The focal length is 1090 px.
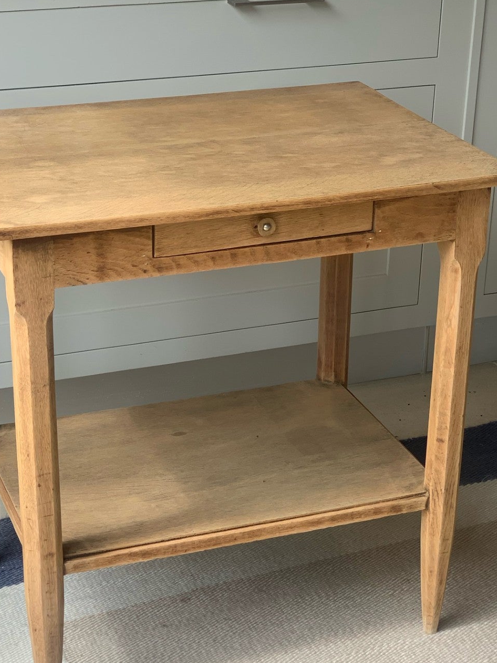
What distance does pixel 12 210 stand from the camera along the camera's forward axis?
1.32 metres

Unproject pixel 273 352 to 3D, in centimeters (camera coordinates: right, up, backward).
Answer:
(6, -5, -258)

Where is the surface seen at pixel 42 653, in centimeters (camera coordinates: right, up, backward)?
(-29, -46, -153)

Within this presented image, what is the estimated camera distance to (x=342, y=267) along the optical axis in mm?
1953

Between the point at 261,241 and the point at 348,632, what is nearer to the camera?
the point at 261,241

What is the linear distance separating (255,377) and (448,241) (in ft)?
3.64

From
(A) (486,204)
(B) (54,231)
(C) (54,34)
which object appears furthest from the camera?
(C) (54,34)

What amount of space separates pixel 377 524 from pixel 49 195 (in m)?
1.03

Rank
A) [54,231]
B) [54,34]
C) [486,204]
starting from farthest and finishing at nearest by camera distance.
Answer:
1. [54,34]
2. [486,204]
3. [54,231]

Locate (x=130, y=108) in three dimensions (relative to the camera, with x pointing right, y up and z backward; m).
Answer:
(-0.19, 0.36, -1.76)

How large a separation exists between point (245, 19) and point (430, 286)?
2.49 feet

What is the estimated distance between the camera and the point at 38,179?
4.68 feet

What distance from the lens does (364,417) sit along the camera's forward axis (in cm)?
190

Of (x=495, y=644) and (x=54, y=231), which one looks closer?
(x=54, y=231)

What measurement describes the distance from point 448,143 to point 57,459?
2.35ft

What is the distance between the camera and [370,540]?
2032mm

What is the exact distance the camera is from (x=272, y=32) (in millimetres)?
2220

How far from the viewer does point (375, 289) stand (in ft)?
8.19

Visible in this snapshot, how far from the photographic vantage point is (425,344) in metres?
2.71

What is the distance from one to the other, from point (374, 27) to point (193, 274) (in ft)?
2.09

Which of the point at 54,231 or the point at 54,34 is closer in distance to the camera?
the point at 54,231

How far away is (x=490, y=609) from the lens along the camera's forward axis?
1841 mm

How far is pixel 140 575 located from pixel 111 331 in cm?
57
